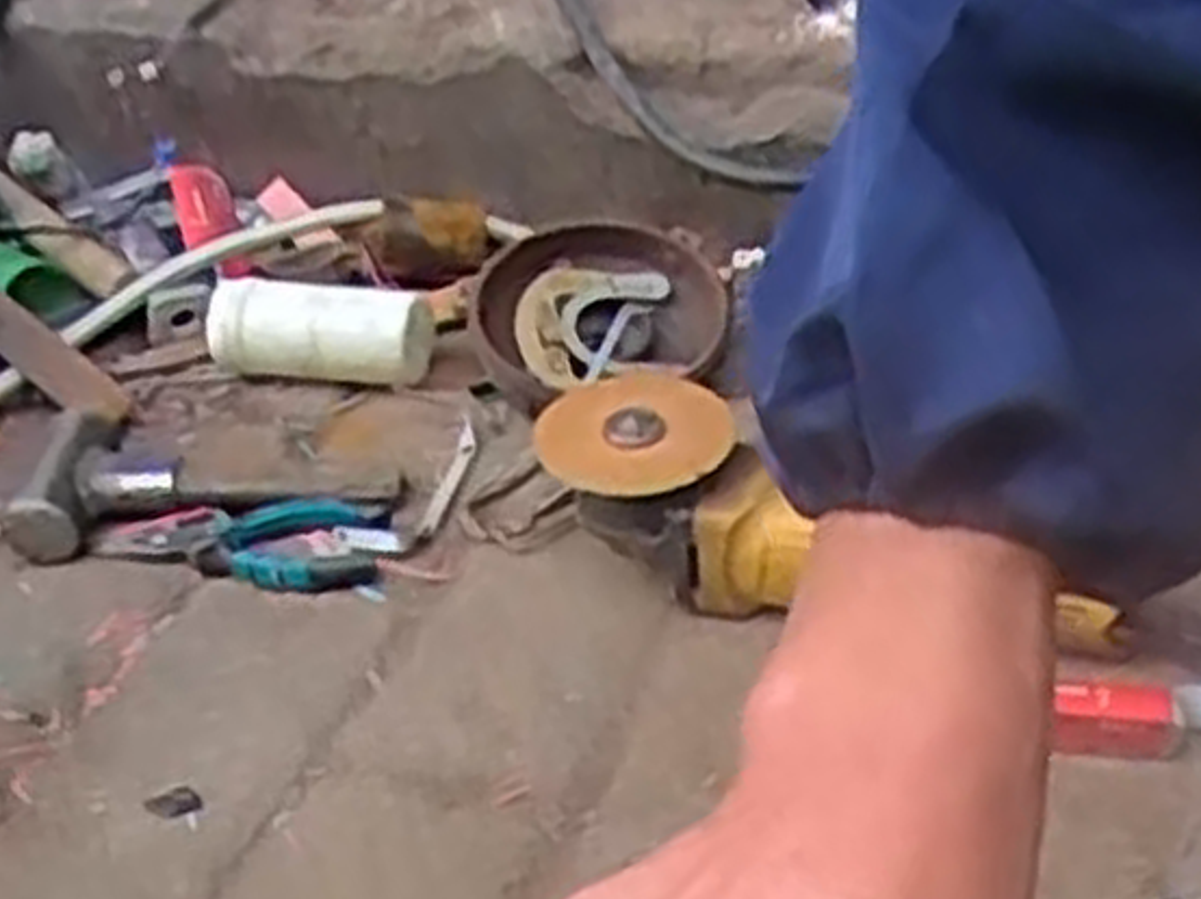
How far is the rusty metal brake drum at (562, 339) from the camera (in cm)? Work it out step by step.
Edge pixels: (470, 318), (732, 318)
True size across the line of sight ≈ 14.9 cm
Size in the image = 732 − 470 = 262 px
Focal length ≈ 1700 px
Distance = focal length × true size / size in the image = 1700 × 14.9 / 262 = 96.7 cm
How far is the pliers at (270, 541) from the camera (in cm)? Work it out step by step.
Edge pixels: (108, 553), (383, 553)
True size across the line of sight ≈ 14.1 cm
Size in the image = 383 − 108 = 275 px
Distance = focal length × true size / size in the image = 1700 × 14.1 / 275 = 87.2 cm
